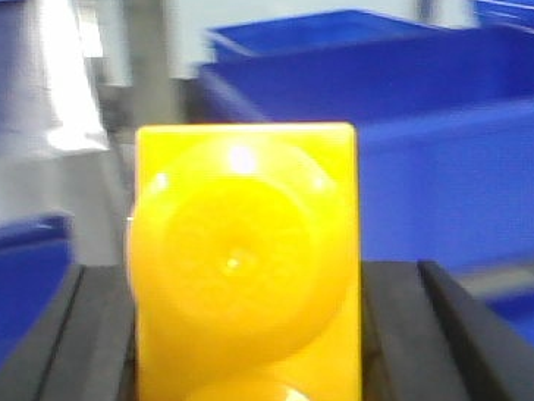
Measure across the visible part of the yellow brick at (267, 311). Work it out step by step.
Actual size ≈ 2.9 cm
Opposite edges: (136, 313), (362, 310)
Size in pixels = sqrt((362 - 136)^2 + (313 - 310)^2) = 226 px
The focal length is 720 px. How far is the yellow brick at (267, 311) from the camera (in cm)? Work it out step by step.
Depth = focal length * actual size / size in pixels = 720 * 2.9 / 226 = 9.2 cm
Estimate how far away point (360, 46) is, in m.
1.055
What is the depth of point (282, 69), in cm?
102.9
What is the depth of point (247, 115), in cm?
82.1
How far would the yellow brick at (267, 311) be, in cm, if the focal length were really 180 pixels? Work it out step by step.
Depth = focal length * actual size / size in pixels = 180 * 2.9 / 226 = 2.3 cm
